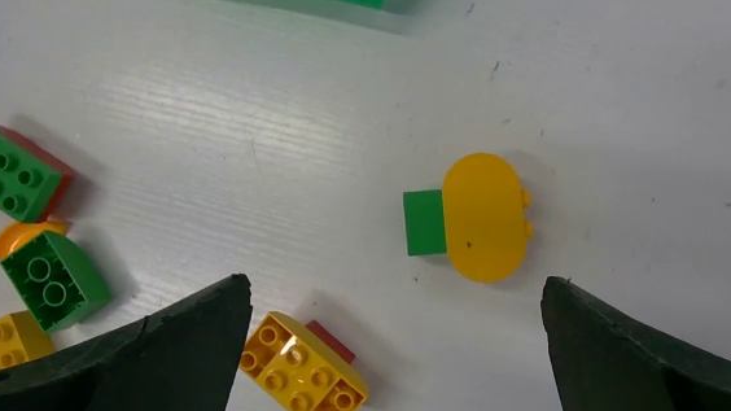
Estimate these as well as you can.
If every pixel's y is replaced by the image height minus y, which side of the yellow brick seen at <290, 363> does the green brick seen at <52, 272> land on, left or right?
Left
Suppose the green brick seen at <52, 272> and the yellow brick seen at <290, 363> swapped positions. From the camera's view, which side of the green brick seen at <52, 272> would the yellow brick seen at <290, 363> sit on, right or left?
Left
